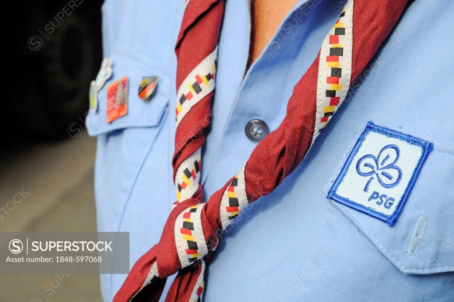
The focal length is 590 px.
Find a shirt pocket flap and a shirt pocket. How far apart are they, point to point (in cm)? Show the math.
Shirt pocket flap: at (134, 101), depth ≈ 38.2 cm
Shirt pocket: at (127, 136), depth ≈ 37.8 cm
Difference across the image ≈ 2.3 cm
Depth difference = 38.2 − 37.8 = 0.4 cm
Total distance = √(difference across the image² + depth difference²) = √(2.3² + 0.4²) = 2.3 cm
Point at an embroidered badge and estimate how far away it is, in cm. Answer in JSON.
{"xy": [380, 172], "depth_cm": 27.7}
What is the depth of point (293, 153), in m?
0.28
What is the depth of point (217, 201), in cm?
29.9
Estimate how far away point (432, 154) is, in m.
0.27
